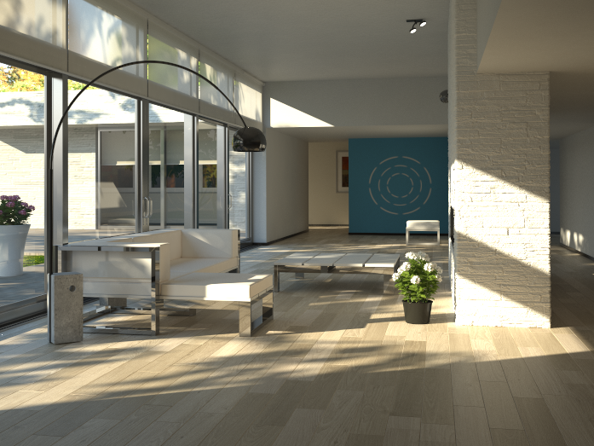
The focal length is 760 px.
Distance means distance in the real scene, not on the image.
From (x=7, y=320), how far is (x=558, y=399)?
4.11 metres

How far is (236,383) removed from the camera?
419cm

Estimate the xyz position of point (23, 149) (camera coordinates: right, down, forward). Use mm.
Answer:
(-2258, -604, 6162)

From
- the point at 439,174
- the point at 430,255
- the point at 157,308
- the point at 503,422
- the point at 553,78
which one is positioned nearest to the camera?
the point at 503,422

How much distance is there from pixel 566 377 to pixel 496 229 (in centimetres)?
172

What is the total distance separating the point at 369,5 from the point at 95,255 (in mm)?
4259

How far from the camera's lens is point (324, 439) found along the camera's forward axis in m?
3.27

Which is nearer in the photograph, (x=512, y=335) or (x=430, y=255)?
(x=512, y=335)

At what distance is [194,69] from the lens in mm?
10027

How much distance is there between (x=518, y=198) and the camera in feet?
19.1

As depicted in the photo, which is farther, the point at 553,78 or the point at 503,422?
the point at 553,78

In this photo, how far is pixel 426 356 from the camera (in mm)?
4852

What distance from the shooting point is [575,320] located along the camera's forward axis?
6190 millimetres

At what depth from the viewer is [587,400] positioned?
388 centimetres

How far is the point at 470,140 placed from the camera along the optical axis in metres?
5.87

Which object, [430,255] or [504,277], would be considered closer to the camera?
[504,277]

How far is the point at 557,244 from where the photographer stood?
14385 millimetres

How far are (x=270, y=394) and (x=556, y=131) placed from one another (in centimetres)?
942

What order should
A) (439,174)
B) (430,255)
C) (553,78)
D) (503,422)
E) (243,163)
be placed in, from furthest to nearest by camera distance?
(439,174) → (243,163) → (430,255) → (553,78) → (503,422)

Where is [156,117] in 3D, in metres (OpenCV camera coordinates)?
(-1.66, -1.25, 8.85)

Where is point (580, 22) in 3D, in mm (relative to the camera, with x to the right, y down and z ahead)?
(1523, -1076, 4044)

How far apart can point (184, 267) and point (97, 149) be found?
1587mm

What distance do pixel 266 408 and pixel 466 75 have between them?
10.8 ft
